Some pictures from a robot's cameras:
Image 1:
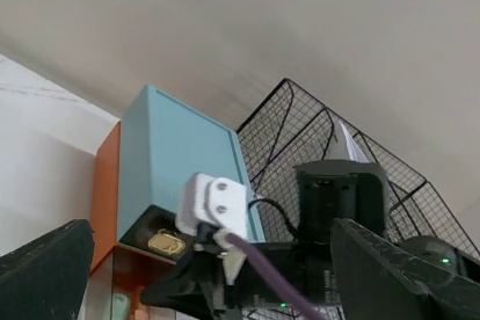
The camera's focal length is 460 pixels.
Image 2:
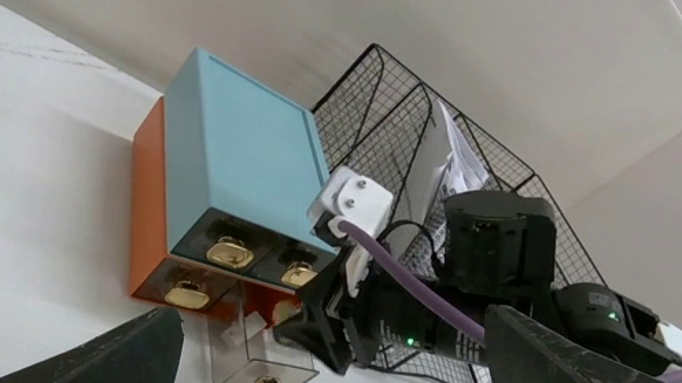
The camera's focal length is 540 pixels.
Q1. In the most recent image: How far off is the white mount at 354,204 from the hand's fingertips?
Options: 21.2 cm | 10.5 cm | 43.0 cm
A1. 21.2 cm

